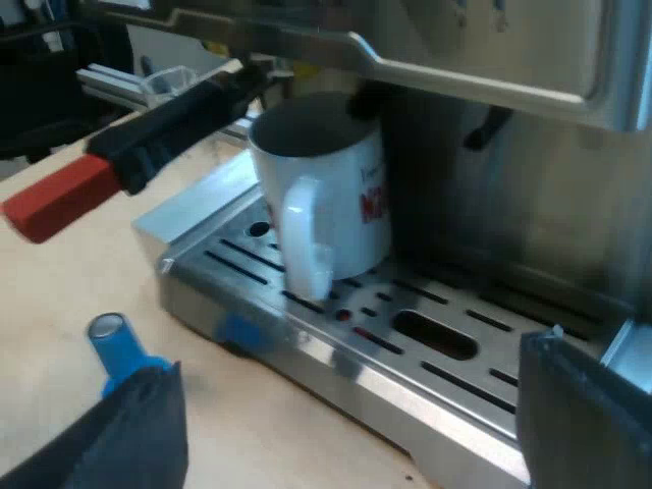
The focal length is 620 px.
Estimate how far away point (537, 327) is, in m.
0.35
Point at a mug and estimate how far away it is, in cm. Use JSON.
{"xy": [326, 194], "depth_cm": 36.0}
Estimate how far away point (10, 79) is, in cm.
130.5
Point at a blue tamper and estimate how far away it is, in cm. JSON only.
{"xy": [117, 351], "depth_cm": 38.5}
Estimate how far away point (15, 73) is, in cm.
130.5
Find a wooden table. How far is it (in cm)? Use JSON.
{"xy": [61, 295], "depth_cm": 52.8}
